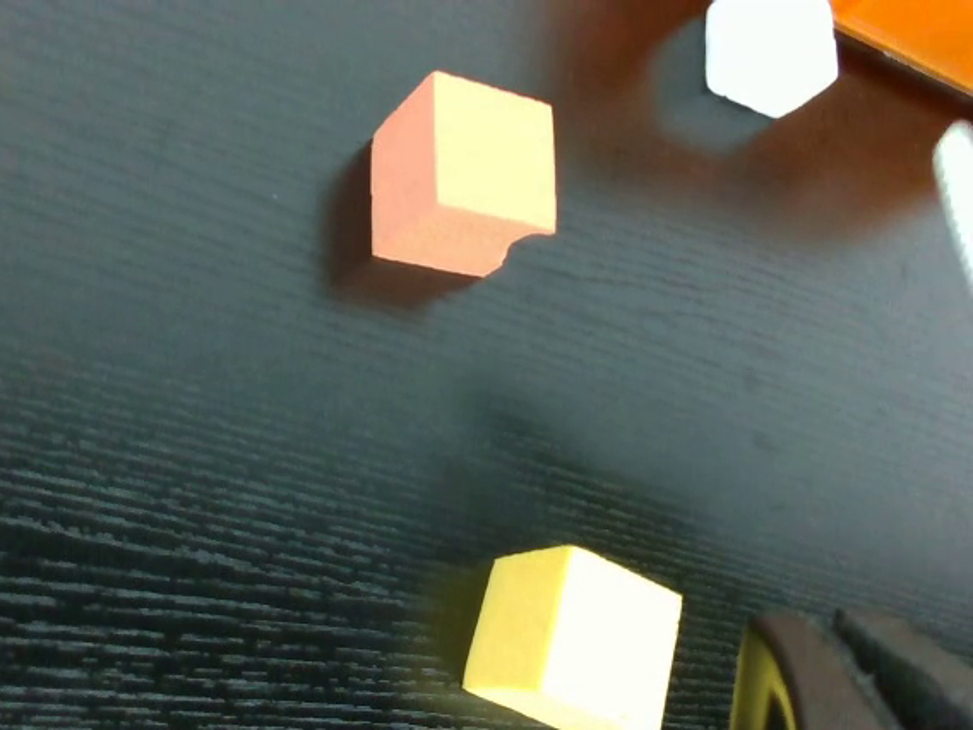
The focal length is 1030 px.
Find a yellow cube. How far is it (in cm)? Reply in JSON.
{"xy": [574, 634], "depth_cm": 25.1}
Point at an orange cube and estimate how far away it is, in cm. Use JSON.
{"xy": [465, 153], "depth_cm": 26.4}
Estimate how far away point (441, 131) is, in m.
0.262
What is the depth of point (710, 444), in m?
0.334
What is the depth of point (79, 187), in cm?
25.2
